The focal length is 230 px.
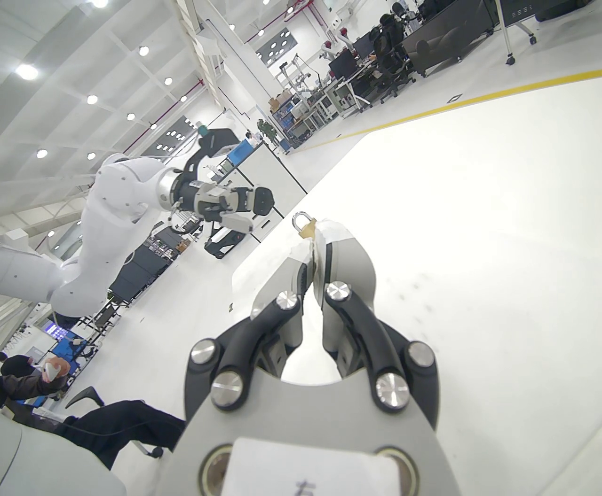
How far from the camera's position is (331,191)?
0.562 m

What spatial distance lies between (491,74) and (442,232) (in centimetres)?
272.4

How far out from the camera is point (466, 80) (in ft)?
7.243

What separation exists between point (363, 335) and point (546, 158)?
28.9 cm

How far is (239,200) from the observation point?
39.8 centimetres

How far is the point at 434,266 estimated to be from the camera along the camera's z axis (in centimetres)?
21.7

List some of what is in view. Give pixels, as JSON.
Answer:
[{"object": "small brass padlock", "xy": [303, 225]}]

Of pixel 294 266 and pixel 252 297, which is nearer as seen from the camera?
pixel 294 266

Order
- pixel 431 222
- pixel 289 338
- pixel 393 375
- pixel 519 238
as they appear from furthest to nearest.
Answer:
pixel 431 222 → pixel 519 238 → pixel 289 338 → pixel 393 375

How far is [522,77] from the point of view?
1.546m

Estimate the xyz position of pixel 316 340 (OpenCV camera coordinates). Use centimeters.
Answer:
(1.7, 12.2, 25.4)

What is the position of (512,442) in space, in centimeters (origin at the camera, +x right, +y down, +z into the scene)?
(11.3, 11.3, 10.3)

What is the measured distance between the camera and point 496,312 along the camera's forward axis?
0.507 feet

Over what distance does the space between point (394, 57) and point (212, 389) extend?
4732 mm

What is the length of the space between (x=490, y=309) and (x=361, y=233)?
20.1 cm

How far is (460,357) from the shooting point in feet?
0.494

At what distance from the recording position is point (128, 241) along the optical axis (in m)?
0.394
